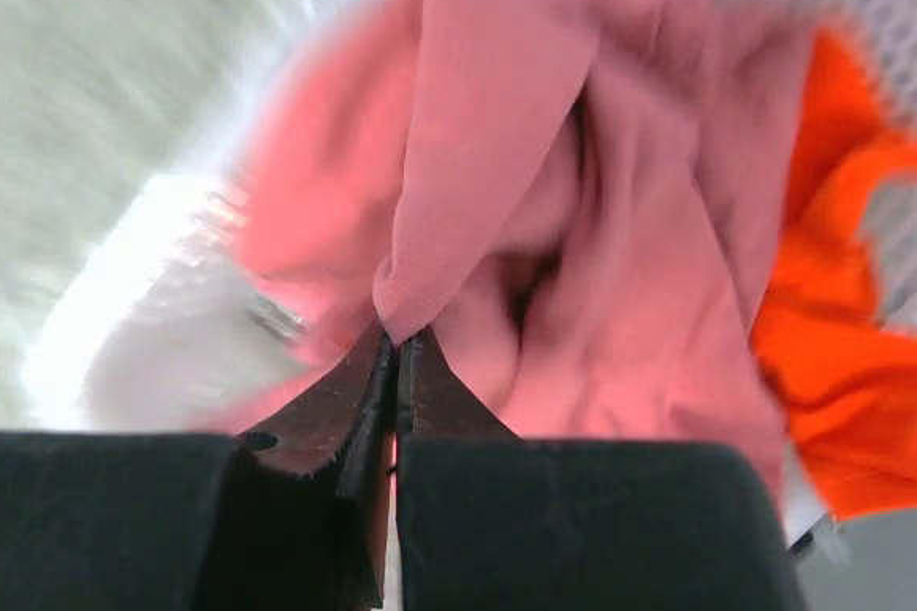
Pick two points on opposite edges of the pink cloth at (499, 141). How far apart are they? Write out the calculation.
True span ≈ 20.6 cm
Edges: (287, 91), (780, 208)
Span in the image = √((780 − 287)² + (208 − 91)²) = 507 px
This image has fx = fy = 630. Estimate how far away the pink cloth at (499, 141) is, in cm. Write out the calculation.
Depth = focal length × true span / span in the image = 630 × 20.6 / 507 = 25.6 cm
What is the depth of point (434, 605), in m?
0.029
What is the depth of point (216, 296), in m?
0.336
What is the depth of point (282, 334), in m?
0.338
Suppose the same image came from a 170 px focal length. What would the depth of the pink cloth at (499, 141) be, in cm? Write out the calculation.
Depth = focal length × true span / span in the image = 170 × 20.6 / 507 = 6.9 cm
